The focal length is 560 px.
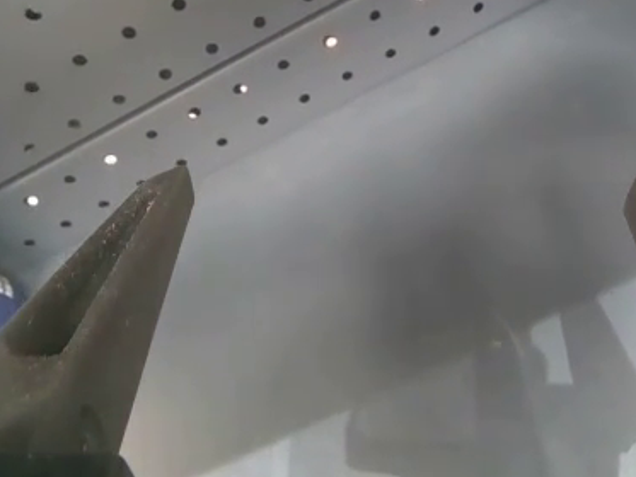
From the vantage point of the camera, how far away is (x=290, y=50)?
26.2 centimetres

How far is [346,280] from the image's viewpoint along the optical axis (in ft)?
0.803

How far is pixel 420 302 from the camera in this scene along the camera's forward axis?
0.227 metres

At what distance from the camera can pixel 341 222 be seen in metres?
0.260

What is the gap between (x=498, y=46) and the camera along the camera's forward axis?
0.892 feet

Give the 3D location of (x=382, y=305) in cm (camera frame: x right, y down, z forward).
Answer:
(2.7, 2.8, 23.2)

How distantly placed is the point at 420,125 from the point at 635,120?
9.6 cm

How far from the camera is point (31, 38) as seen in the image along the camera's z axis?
0.230 meters

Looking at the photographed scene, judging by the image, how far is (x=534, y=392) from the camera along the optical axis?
0.194 m

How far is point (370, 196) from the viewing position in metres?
0.260

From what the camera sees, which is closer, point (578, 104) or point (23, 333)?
point (23, 333)

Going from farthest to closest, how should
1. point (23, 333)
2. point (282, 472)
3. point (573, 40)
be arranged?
1. point (573, 40)
2. point (282, 472)
3. point (23, 333)

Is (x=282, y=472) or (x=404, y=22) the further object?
(x=404, y=22)

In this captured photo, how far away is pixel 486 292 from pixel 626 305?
51 millimetres

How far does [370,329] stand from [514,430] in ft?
0.221

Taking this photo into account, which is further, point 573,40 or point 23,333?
point 573,40

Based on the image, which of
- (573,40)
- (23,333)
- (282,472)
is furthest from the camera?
(573,40)

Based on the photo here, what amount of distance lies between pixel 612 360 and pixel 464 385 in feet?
0.173

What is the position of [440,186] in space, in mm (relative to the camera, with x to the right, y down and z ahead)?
(56, -24, 249)

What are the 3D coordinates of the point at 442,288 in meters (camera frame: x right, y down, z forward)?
(0.051, 0.020, 0.226)

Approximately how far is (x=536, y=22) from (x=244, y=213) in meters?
0.176

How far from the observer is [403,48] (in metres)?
0.276

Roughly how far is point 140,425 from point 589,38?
0.891 feet
